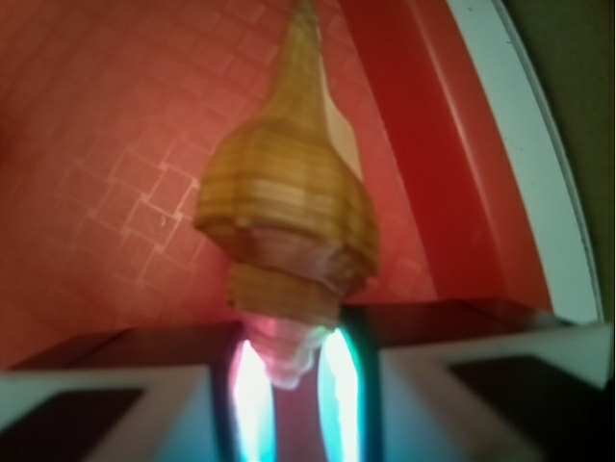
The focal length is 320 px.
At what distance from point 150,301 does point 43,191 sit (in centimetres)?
3.7

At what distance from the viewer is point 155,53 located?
7.7 centimetres

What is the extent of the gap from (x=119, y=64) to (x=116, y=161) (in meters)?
0.025

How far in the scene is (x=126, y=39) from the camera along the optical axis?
7.6 centimetres

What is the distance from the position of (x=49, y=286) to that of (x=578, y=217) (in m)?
0.151

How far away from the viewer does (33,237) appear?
0.071m

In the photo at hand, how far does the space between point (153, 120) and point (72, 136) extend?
0.020 metres

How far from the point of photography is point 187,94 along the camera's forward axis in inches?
3.07

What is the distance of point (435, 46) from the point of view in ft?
0.228

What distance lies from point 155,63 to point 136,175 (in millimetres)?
29

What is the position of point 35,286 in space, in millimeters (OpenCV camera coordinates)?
(-60, 12, 70)

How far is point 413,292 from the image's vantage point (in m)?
0.082

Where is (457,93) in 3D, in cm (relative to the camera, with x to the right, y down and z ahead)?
(3.7, -3.2, 7.0)

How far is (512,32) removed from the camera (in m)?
0.094

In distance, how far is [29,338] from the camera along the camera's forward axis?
0.069 meters

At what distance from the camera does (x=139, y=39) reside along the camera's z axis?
0.077m

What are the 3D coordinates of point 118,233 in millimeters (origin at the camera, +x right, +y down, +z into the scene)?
(-41, 0, 74)
